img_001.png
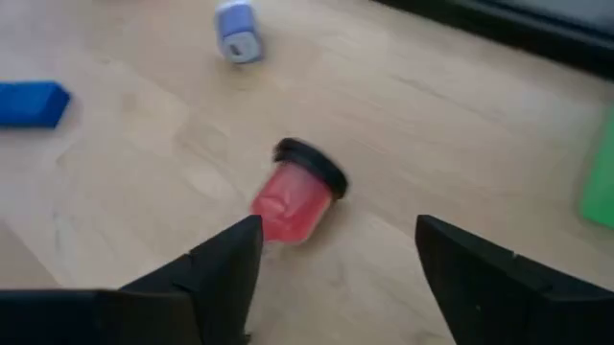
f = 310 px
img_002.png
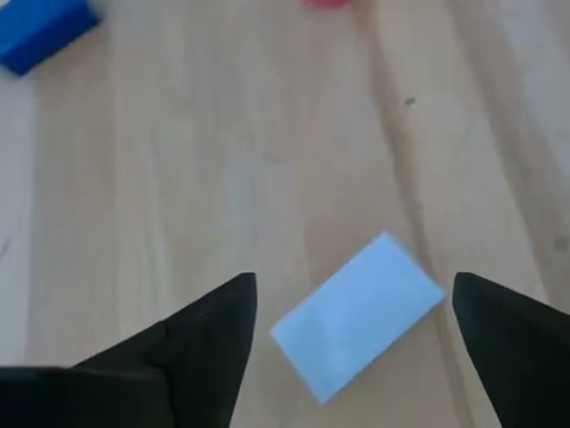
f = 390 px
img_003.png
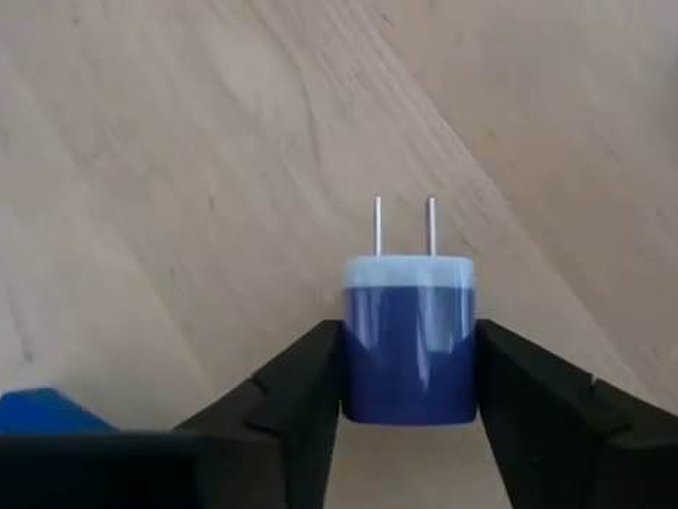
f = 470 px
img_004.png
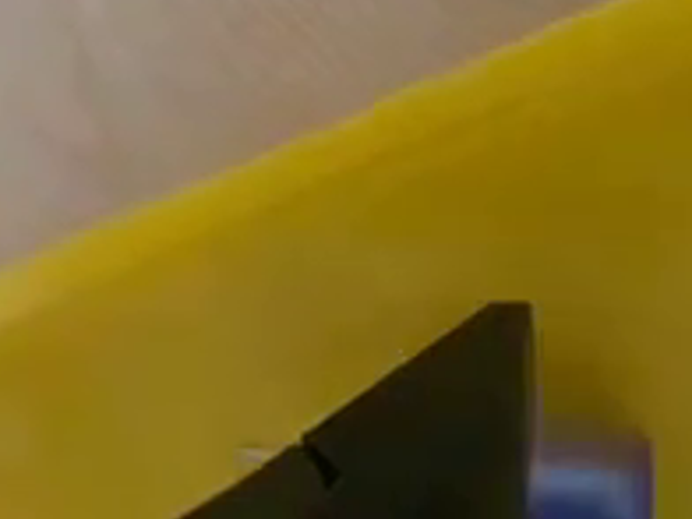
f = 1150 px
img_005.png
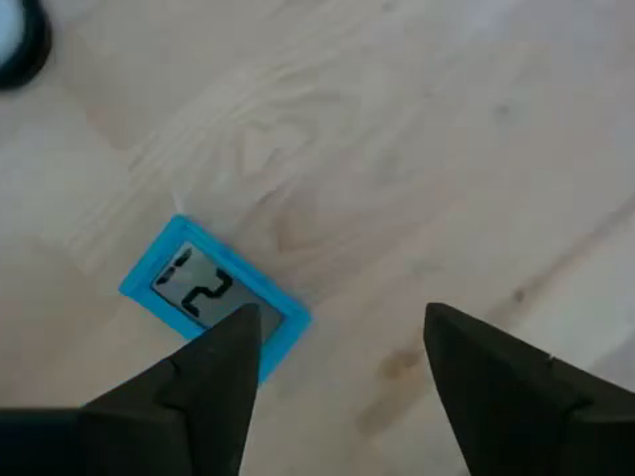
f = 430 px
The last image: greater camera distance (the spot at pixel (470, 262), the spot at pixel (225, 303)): spot at pixel (470, 262)
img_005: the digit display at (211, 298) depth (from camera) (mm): 151
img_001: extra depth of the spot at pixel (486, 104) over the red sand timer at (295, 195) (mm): 56
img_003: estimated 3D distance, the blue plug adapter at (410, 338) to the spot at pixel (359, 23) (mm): 100
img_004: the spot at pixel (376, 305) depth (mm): 166
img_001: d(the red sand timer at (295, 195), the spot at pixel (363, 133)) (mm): 82
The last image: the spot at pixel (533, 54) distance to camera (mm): 174
